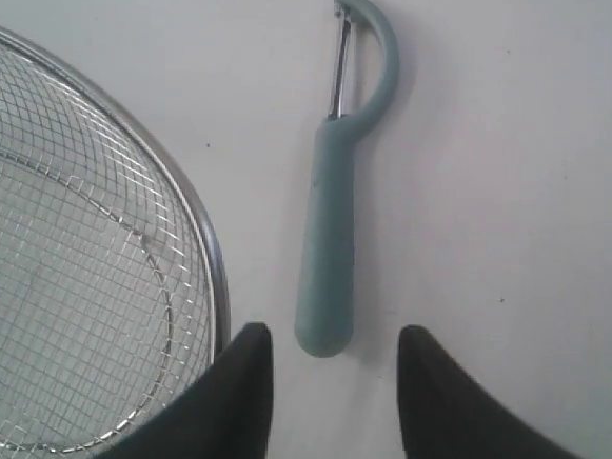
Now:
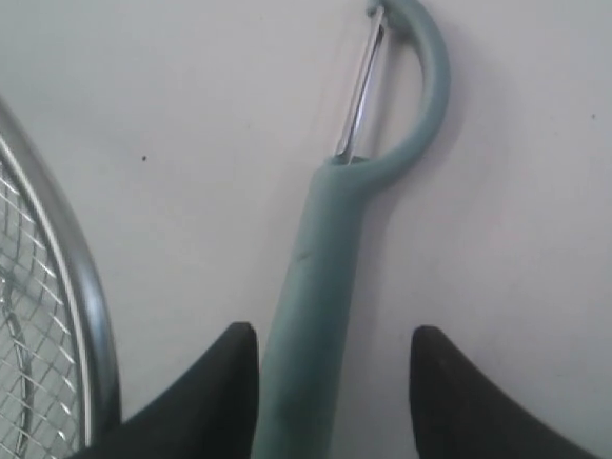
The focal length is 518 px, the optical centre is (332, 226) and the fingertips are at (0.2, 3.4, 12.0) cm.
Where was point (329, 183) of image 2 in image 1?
[326, 134]
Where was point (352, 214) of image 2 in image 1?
[344, 151]
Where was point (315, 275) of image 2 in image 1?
[326, 195]
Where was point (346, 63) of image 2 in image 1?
[327, 52]
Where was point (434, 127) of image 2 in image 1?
[392, 84]
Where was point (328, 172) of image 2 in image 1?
[324, 127]
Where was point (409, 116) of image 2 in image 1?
[375, 80]
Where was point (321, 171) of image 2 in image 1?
[320, 127]
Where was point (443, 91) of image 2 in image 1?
[395, 58]
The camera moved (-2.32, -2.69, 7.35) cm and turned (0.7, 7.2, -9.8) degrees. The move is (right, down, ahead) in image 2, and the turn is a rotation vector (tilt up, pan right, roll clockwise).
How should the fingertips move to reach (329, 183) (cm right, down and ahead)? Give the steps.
Match in image 1: (326, 134)
Lens distortion: small
Corrected for the turn = (326, 134) rotated by (-0.7, -7.2, 9.8) degrees = (276, 135)
Shift in x = 276 − 329 = -53 px
Pixels from centre = 276 − 332 = -56 px
Depth = (focal length × move right − pixels from centre × move ahead) ÷ shift = (518 × (-2.32) − (-56) × 7.35) ÷ (-53) = (-1201.76 − (-411.6)) ÷ (-53) = -790.16 ÷ (-53) = 14.9 cm
Right of the camera = (x − centre x) × depth ÷ focal length = (329 − 332) × 14.9 ÷ 518 = -0.1 cm
Down from the camera = (y − centre y) × depth ÷ focal length = (183 − 226) × 14.9 ÷ 518 = -1.2 cm
From the fingertips = (right, down, depth) − fingertips = (-0.1, -1.2, 14.9) − (0.2, 3.4, 12.0) = (-0.3, -4.6, 2.9) cm
Between the fingers? no
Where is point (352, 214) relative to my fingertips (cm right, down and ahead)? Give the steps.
Match in image 1: (344, 151)
Lens distortion: small
Corrected for the turn = (344, 151) rotated by (-0.7, -7.2, 9.8) degrees = (291, 155)
Shift in x = 291 − 352 = -61 px
Pixels from centre = 291 − 332 = -41 px
Depth = (focal length × move right − pixels from centre × move ahead) ÷ shift = (518 × (-2.32) − (-41) × 7.35) ÷ (-61) = (-1201.76 − (-301.35)) ÷ (-61) = -900.41 ÷ (-61) = 14.8 cm
Right of the camera = (x − centre x) × depth ÷ focal length = (352 − 332) × 14.8 ÷ 518 = 0.6 cm
Down from the camera = (y − centre y) × depth ÷ focal length = (214 − 226) × 14.8 ÷ 518 = -0.3 cm
From the fingertips = (right, down, depth) − fingertips = (0.6, -0.3, 14.8) − (0.2, 3.4, 12.0) = (0.4, -3.7, 2.8) cm
Between the fingers? no
